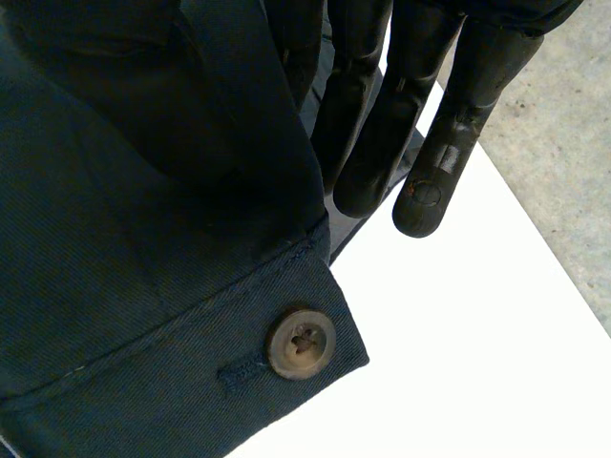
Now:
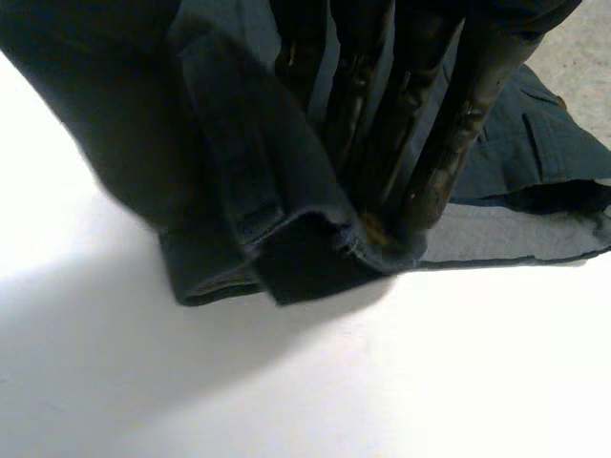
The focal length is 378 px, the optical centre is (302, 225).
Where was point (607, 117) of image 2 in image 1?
[502, 117]
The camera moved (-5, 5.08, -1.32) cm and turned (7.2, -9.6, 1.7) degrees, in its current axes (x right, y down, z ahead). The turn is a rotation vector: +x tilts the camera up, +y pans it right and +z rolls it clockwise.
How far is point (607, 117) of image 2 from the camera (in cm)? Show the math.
Same point in image 1: (502, 117)
Lens distortion: small
Corrected for the turn = (502, 117) rotated by (-7.2, 9.6, -1.7) degrees = (581, 151)
Parallax in y = 151 - 117 = 34 px
Pixels from centre = 151 - 225 = -74 px
Depth = (focal length × move down - pixels from centre × move ahead) / parallax = (378 × 5.08 - (-74) × (-1.32)) / 34 = (1920.24 - 97.68) / 34 = 1822.56 / 34 = 53.6 cm
